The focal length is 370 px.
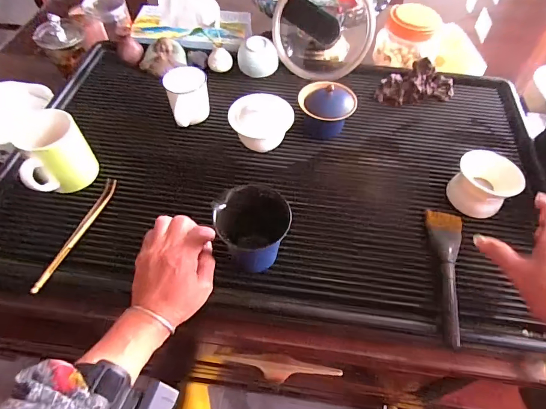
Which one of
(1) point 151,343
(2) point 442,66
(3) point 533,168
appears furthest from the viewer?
(2) point 442,66

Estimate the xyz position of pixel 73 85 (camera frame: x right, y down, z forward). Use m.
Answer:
(-0.347, -0.208, 0.637)

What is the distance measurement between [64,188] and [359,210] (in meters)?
0.465

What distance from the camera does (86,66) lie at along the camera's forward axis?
0.668 m

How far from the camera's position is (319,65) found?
0.797 metres

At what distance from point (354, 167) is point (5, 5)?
1649 mm

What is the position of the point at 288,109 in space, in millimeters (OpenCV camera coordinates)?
(23, -135, 523)

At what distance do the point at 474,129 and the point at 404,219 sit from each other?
0.189 m

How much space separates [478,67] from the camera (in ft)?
2.370

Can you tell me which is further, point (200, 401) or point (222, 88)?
point (200, 401)

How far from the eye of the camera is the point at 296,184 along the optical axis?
2.155ft

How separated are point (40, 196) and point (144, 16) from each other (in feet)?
1.361

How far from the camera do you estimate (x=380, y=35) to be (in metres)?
0.714

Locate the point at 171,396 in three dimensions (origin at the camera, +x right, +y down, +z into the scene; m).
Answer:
(-0.095, 0.180, 0.345)

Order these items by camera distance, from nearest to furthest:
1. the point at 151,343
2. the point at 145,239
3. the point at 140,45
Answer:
the point at 151,343 → the point at 145,239 → the point at 140,45

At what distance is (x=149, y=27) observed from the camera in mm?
707

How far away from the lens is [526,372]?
457 millimetres

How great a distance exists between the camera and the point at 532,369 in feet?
1.483

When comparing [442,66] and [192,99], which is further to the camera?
[442,66]

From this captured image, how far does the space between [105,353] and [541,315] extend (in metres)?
0.395

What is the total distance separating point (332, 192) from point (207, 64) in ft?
1.054

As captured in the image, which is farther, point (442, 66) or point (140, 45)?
point (442, 66)

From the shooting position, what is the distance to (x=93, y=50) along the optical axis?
2.258ft
